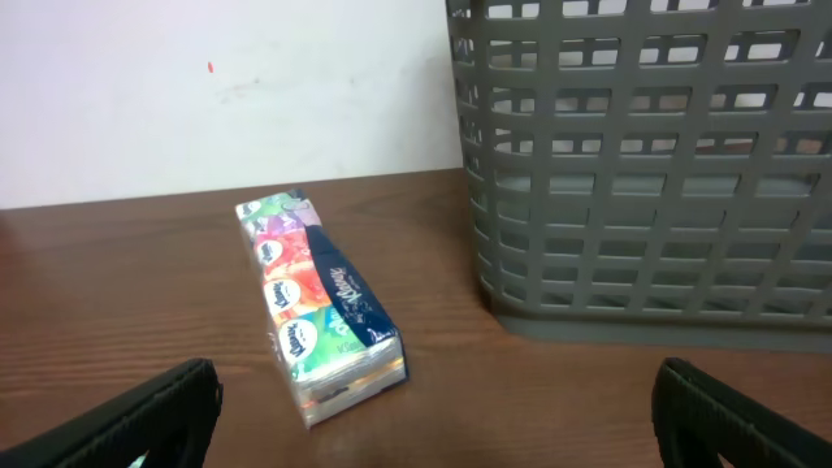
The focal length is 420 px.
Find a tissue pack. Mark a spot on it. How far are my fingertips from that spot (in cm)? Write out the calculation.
Where the fingertips would meet: pixel (414, 383), depth ≈ 9.5 cm
Tissue pack: pixel (319, 306), depth ≈ 29.1 cm
Forward = object depth - fingertip depth = 29.1 - 9.5 = 19.6 cm
Right of the fingertips ≈ -6.7 cm
Down from the fingertips ≈ 1.6 cm
Distance = sqrt(forward^2 + right^2 + down^2) = sqrt(19.6^2 + (-6.7)^2 + 1.6^2) = 20.8 cm
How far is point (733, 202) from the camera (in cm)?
23.0
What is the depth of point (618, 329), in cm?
31.2
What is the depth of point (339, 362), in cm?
25.7
